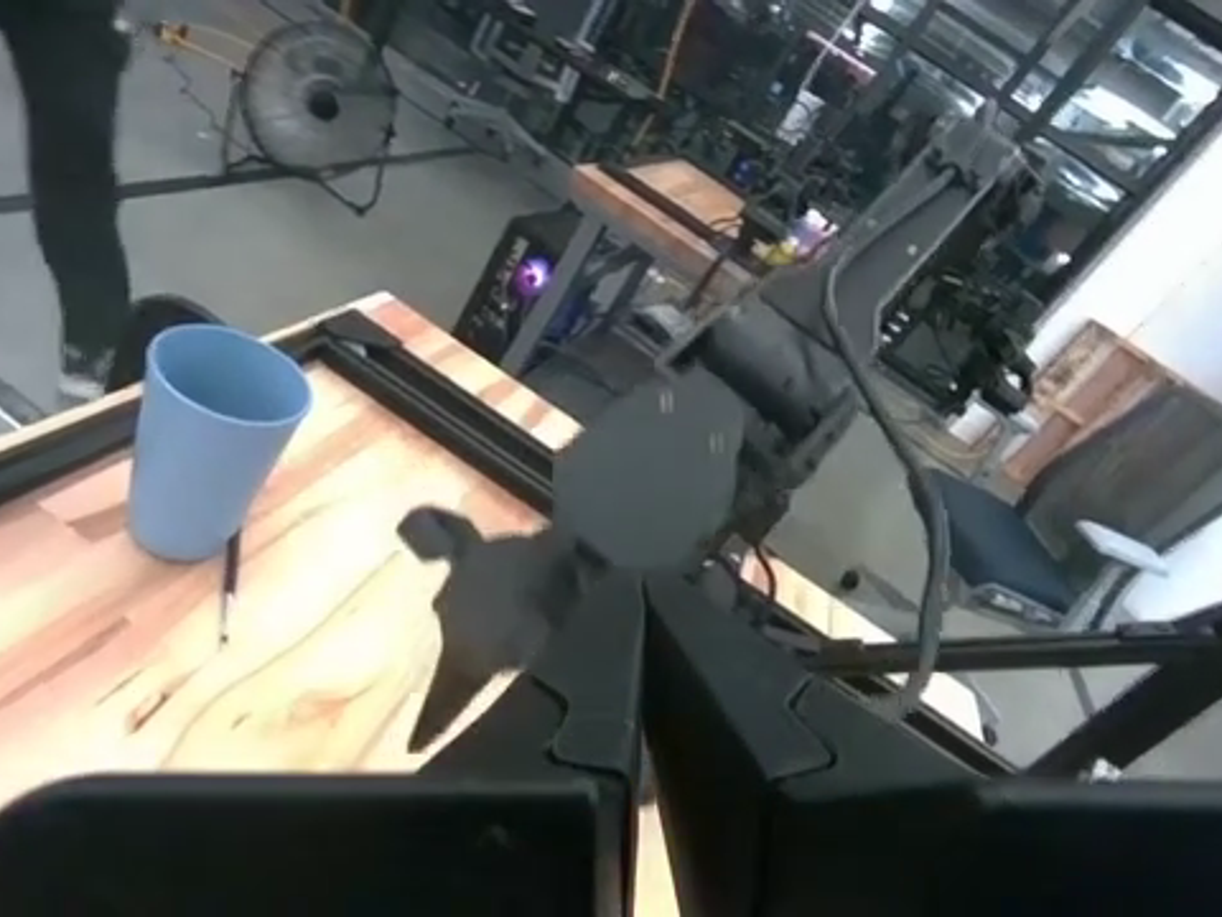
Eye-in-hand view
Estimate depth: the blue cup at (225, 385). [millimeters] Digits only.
482
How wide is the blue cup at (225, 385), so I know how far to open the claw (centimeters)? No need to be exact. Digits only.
8
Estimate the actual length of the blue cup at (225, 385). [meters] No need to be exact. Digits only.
0.13
